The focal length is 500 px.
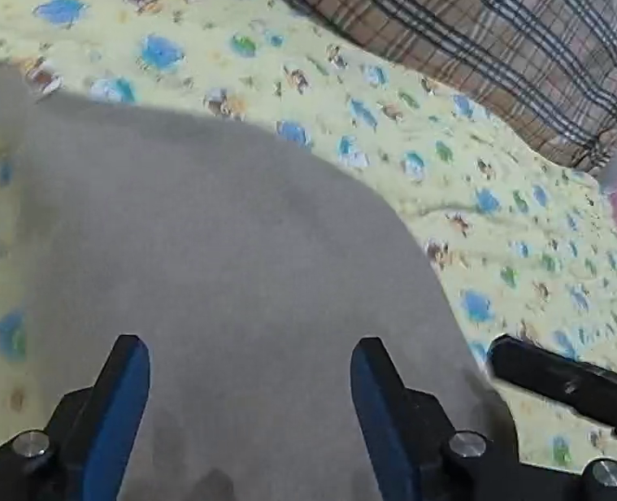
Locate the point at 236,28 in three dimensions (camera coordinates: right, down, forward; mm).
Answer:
(-56, -181, 381)

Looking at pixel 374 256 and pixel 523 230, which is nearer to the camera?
pixel 374 256

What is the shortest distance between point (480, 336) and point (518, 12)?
1.349 ft

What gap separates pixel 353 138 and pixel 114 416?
0.358m

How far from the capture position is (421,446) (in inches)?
3.33

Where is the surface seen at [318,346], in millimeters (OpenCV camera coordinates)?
(4, 40, 207)

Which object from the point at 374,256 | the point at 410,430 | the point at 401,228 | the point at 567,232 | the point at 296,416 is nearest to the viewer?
the point at 410,430

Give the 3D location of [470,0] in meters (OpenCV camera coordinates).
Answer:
(0.192, -0.279, 0.503)

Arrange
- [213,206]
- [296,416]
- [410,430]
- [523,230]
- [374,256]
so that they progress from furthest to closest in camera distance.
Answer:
[523,230], [374,256], [213,206], [296,416], [410,430]

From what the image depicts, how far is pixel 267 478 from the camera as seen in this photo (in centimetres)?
15.9

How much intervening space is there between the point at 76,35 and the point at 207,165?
0.477 feet

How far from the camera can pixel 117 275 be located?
0.559 ft

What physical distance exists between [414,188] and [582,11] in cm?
42.3

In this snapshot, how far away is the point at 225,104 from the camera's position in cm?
34.0

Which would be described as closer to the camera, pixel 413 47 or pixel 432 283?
pixel 432 283

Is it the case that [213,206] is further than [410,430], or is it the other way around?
[213,206]

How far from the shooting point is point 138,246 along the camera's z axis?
0.183 metres

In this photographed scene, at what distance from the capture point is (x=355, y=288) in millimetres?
247

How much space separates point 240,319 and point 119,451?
0.103 meters

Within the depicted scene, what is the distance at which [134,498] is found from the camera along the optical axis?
0.134m

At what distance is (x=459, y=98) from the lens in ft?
1.886

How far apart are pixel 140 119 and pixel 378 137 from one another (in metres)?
0.253

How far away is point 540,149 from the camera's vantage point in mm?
731
